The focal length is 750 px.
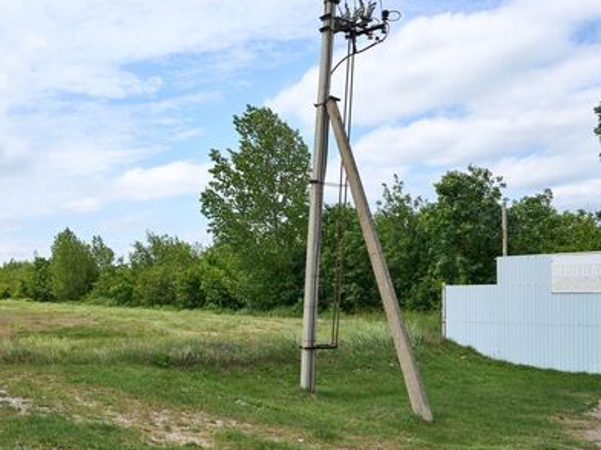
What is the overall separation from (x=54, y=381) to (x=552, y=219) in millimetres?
35517

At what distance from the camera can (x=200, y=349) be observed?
58.5 ft

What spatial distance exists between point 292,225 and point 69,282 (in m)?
34.7

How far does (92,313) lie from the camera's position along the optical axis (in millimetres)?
45965

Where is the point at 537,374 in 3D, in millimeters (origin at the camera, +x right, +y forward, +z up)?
(6289, 20739, -3991)

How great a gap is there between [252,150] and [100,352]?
3304 cm

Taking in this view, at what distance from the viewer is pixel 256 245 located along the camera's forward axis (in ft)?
154

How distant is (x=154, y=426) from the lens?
10.1m

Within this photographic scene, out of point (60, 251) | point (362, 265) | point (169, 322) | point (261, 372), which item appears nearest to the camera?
point (261, 372)

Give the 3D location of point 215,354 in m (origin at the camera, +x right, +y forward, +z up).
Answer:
(-2.03, 17.73, -3.09)

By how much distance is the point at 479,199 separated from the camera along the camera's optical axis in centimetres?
3558

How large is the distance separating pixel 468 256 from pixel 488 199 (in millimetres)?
2803

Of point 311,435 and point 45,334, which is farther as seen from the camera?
point 45,334

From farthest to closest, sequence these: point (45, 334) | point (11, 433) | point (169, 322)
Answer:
point (169, 322) → point (45, 334) → point (11, 433)

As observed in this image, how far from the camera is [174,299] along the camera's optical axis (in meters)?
59.5

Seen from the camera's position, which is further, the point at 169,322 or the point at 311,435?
the point at 169,322

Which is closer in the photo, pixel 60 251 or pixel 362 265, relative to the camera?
pixel 362 265

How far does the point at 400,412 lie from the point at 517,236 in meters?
25.5

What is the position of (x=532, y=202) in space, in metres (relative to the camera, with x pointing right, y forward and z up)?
(12.11, 40.50, 1.18)

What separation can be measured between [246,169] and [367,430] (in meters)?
38.0

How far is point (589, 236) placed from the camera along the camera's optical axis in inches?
1775

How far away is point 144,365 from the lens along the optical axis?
16450 mm

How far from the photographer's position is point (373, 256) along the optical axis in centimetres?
1359
